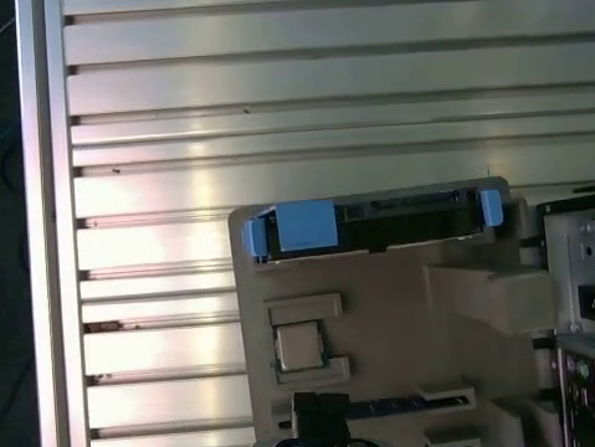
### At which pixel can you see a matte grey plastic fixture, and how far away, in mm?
(389, 308), 371 mm

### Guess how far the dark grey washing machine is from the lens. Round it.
can't see any dark grey washing machine

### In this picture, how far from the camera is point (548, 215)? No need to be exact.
375 mm

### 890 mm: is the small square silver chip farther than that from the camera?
nope

